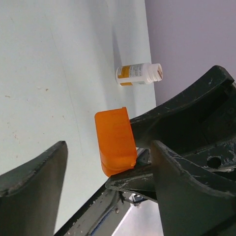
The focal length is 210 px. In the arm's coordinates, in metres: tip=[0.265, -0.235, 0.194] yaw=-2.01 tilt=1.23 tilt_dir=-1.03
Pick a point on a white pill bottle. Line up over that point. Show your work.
White pill bottle: pixel (138, 73)
Where the gripper would land: (108, 145)
Gap right in the picture ~ 0.324 m
Gap up in the picture ~ 0.133 m
Picture right, in the arm's axes = (cos(yaw), sin(yaw)) = (cos(-2.01), sin(-2.01)) = (-0.425, -0.905)
Picture up, in the arm's axes = (-sin(yaw), cos(yaw)) = (0.905, -0.425)
Move = gap right * picture right + gap up * picture up = 0.324 * (-0.425, -0.905) + 0.133 * (0.905, -0.425) = (-0.017, -0.350) m
Target = tip + move = (0.265, -0.235) + (-0.017, -0.350) = (0.248, -0.585) m
Distance to move = sqrt((-0.017)**2 + (-0.350)**2) = 0.350 m
Lined up to begin with (within 0.02 m)? 0.350 >= 0.02, so no
